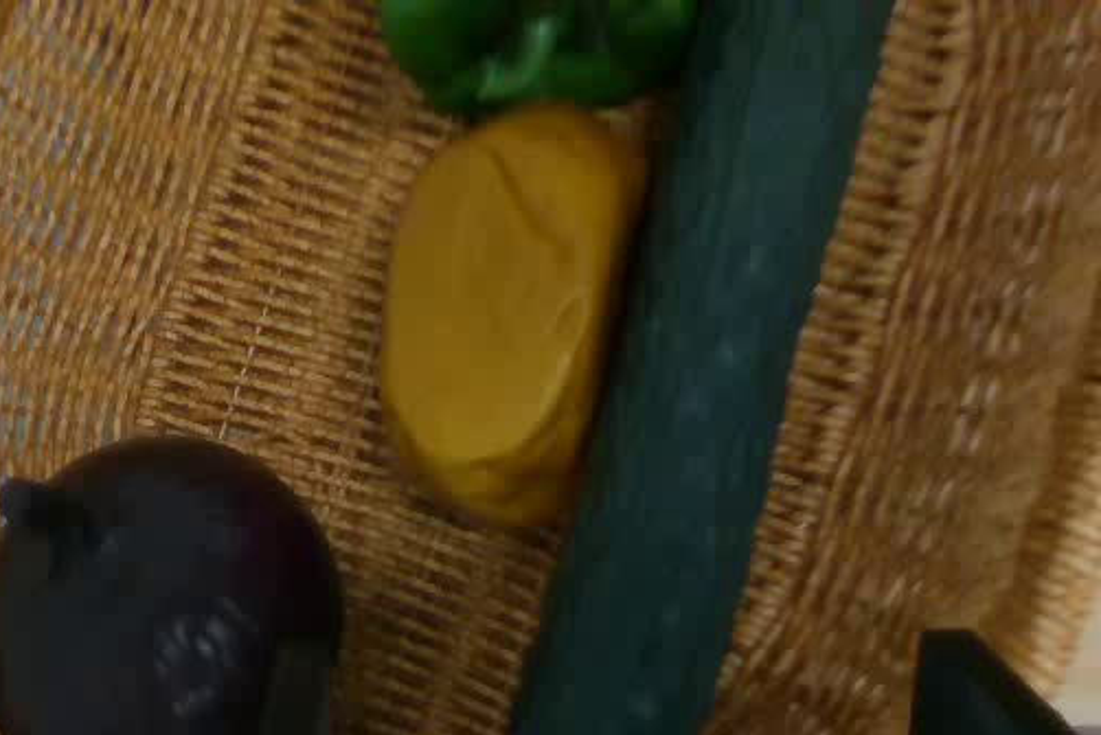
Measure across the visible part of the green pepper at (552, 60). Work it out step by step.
Actual size ≈ 6.0 cm
Edges: (395, 60), (678, 60)
Size in the image = 678 - 395 = 283 px
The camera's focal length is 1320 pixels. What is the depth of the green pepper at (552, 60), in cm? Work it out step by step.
Distance from the camera = focal length × actual size / size in the image = 1320 × 6.0 / 283 = 28.0 cm
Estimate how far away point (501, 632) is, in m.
0.312
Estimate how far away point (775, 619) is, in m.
0.291
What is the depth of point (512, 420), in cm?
26.2
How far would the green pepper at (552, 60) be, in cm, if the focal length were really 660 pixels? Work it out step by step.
Distance from the camera = focal length × actual size / size in the image = 660 × 6.0 / 283 = 14.0 cm
